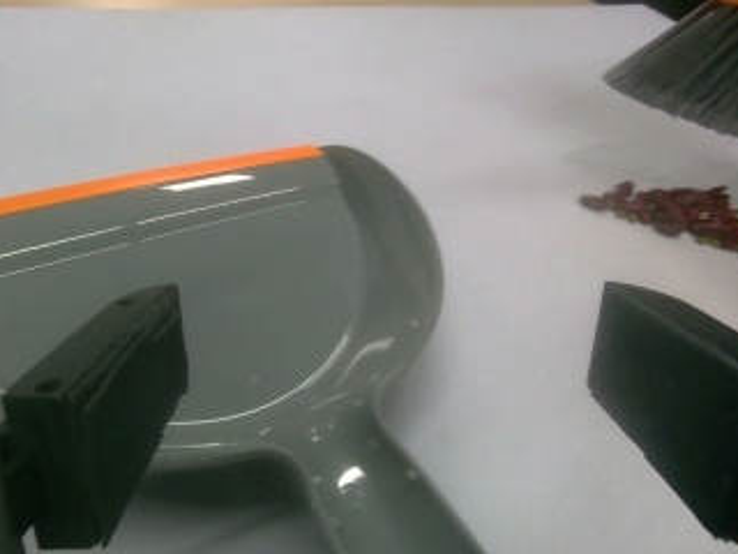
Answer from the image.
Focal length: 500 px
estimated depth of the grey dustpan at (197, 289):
7.2 inches.
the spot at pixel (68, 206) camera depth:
7.5 inches.
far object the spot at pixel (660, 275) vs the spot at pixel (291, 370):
The spot at pixel (660, 275).
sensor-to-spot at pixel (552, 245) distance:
10.1 inches.
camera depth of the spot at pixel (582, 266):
9.9 inches.
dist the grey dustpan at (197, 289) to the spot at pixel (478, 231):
5.4 inches.
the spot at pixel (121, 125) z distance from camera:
9.5 inches.
